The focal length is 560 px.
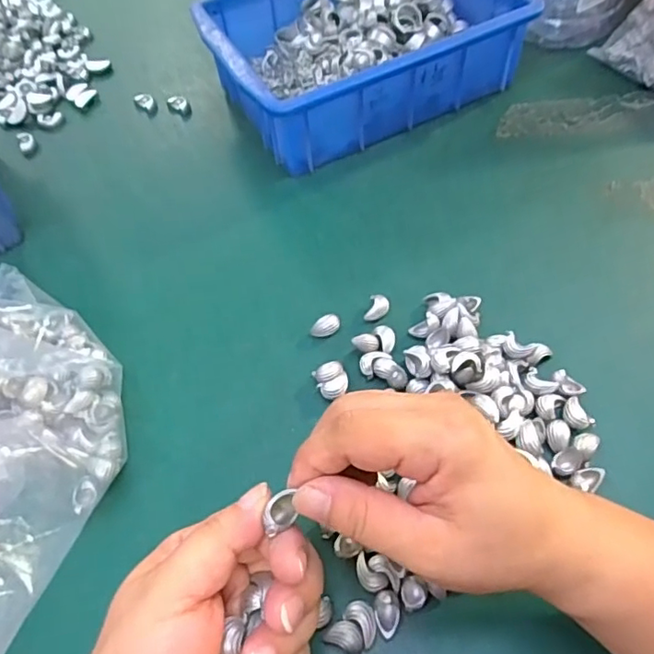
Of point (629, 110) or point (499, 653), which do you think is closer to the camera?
point (499, 653)

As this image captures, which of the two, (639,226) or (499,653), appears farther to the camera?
(639,226)

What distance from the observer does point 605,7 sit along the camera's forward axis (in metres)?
0.50

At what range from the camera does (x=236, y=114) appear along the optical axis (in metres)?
0.50

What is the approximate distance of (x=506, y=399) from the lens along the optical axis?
308 mm

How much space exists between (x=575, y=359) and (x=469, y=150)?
0.20 metres

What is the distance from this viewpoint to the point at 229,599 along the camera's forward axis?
9.07 inches

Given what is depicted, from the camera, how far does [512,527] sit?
199mm

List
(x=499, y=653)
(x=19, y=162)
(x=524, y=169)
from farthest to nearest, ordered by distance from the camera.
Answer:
(x=19, y=162), (x=524, y=169), (x=499, y=653)

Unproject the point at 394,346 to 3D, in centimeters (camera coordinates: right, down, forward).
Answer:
(4.3, 1.3, 35.3)

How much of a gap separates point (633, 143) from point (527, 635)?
0.37 meters

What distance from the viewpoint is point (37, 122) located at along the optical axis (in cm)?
50.8

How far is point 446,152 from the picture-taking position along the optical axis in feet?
1.49

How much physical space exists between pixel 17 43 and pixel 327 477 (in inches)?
22.58

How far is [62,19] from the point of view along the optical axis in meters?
0.59

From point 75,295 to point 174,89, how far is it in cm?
24.5

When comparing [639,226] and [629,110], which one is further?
[629,110]

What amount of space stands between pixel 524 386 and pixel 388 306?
0.323 ft

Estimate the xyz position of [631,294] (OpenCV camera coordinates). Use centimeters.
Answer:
(19.9, -2.1, 36.5)

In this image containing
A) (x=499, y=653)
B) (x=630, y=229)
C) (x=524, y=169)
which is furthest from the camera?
(x=524, y=169)

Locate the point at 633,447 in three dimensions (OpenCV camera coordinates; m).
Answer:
(0.174, 0.068, 0.316)

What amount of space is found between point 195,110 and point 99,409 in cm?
30.4

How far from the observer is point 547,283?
37.9 cm
